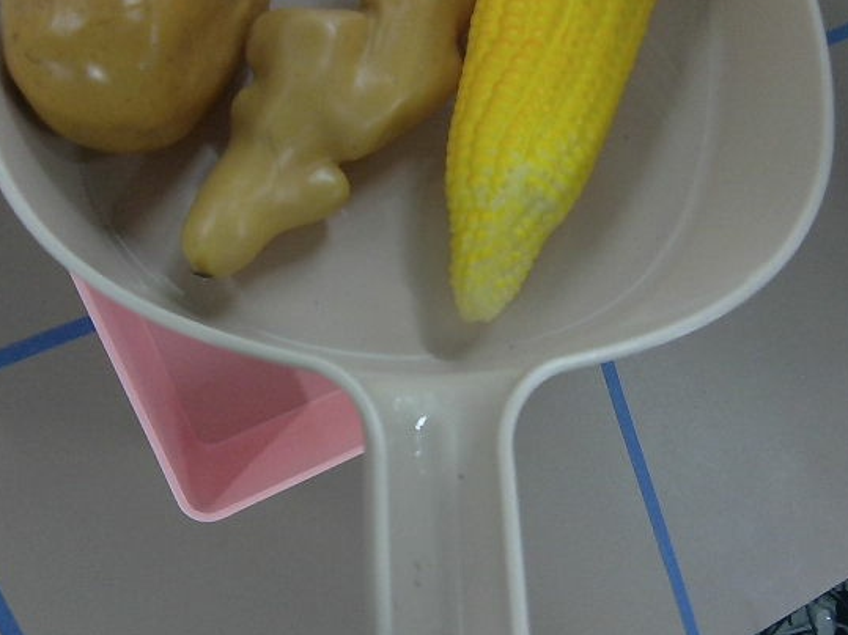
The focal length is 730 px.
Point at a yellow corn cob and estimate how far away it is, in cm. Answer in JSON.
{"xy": [549, 118], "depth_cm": 17.4}
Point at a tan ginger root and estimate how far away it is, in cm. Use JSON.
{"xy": [315, 118], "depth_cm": 17.5}
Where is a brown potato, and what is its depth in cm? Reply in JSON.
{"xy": [126, 41], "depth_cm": 16.0}
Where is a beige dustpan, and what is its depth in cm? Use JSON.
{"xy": [447, 511], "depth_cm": 13.3}
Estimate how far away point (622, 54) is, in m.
0.185
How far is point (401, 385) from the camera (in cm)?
13.8
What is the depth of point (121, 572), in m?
0.426
